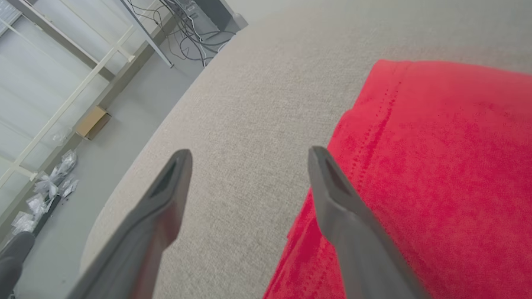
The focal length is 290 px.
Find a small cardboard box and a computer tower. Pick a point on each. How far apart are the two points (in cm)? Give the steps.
Small cardboard box: pixel (93, 122), depth ≈ 171.2 cm
Computer tower: pixel (188, 6), depth ≈ 137.0 cm
Offset across the image ≈ 82.2 cm
Depth offset = 171.2 − 137.0 = 34.2 cm
Distance = √(offset across the image² + depth offset²) = √(82.2² + 34.2²) = 89.0 cm
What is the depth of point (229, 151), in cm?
27.7
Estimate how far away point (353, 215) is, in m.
0.078
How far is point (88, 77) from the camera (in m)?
1.848
